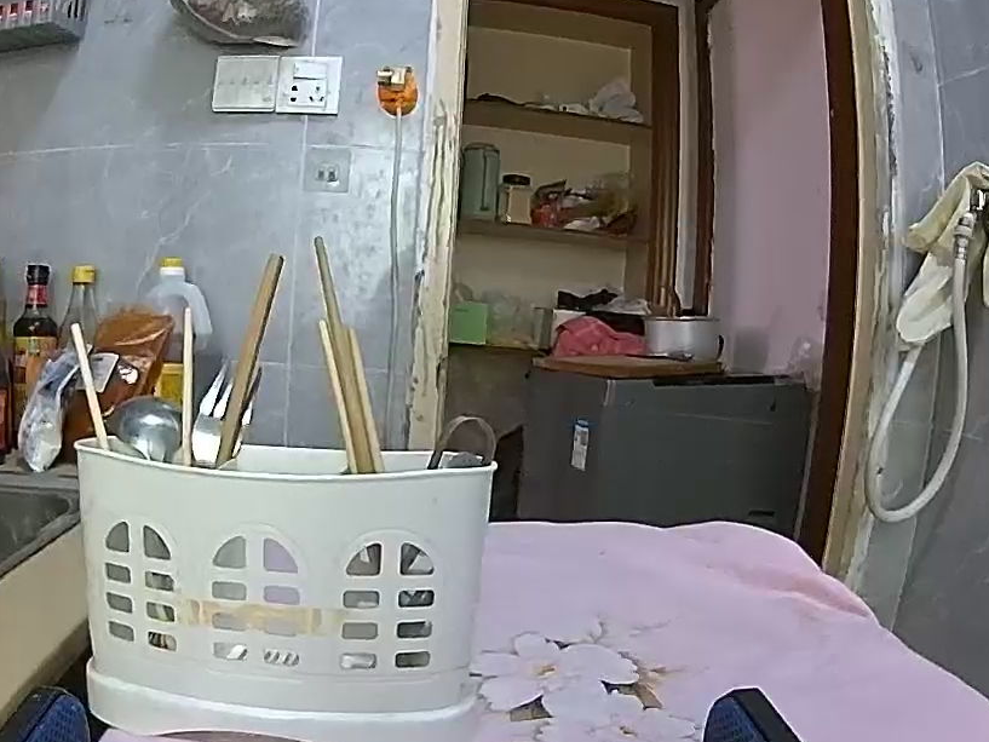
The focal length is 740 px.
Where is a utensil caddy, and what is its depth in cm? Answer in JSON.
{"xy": [274, 592], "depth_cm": 29.4}
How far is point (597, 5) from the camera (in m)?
1.950
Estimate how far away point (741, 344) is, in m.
1.779
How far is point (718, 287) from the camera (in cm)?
191.8
